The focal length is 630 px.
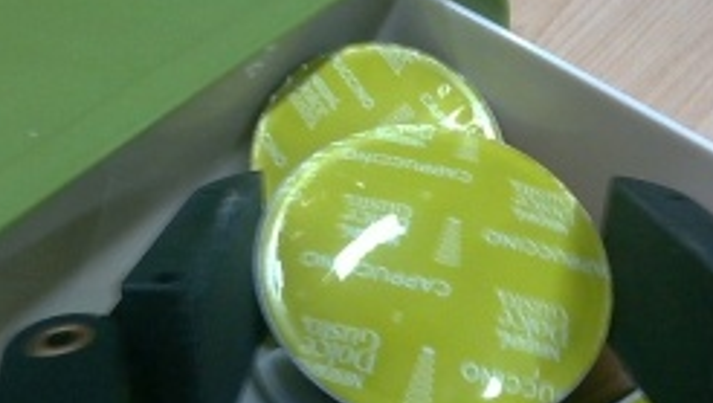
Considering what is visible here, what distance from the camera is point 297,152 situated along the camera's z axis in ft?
0.429

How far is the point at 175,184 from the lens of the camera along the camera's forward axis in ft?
0.429

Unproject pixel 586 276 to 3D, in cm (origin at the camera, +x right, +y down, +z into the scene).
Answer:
(3.4, 1.1, 9.1)

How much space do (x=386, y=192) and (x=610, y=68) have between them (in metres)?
0.225

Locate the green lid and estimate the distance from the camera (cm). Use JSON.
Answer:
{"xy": [10, 44], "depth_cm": 11.3}

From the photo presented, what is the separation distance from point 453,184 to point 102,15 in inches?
2.83

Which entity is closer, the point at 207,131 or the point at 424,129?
the point at 424,129

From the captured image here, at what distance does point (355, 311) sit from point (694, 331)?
4.3cm

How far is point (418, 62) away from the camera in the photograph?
13.5 cm

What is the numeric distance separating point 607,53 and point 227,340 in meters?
0.259

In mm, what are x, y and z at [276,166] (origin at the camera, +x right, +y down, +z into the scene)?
(-16, -7, 131)

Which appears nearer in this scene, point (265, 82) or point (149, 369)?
point (149, 369)

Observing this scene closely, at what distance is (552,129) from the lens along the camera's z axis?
5.00 inches

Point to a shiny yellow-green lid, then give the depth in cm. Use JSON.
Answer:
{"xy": [430, 276], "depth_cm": 8.7}

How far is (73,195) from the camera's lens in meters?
0.110

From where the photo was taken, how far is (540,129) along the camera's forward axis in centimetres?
12.9

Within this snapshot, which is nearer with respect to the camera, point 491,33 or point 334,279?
point 334,279

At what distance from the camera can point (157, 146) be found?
0.391 feet

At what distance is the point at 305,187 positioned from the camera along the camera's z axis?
0.305ft
